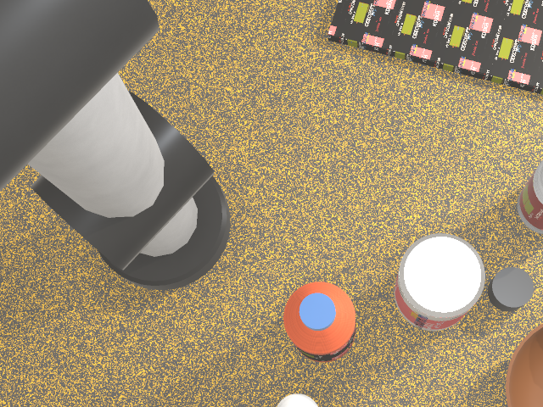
(1) When you look at this picture and think about how far things are from the camera, which would you say is nearer, the spot at (x=537, y=75) or the can at (x=439, y=281)?
Solution: That's the can at (x=439, y=281).
(2) When you look at this picture and think about how far things are from the camera, which would you say is nearer, the cap at (x=510, y=289) or the spot at (x=96, y=41)?
Solution: That's the spot at (x=96, y=41).
(3) When you look at this picture and think about how far things are from the camera, which would you say is nearer, the spot at (x=39, y=158) or the spot at (x=230, y=311)?
Solution: That's the spot at (x=39, y=158).
(4) When you look at this picture and think about how far things are from the camera, which would you say is nearer, the spot at (x=4, y=137) or the spot at (x=476, y=5)?
Solution: That's the spot at (x=4, y=137).
(5) Let me check the distance from the spot at (x=39, y=158) to the can at (x=439, y=281). In millimeters, please.
Solution: Straight line: 388mm.
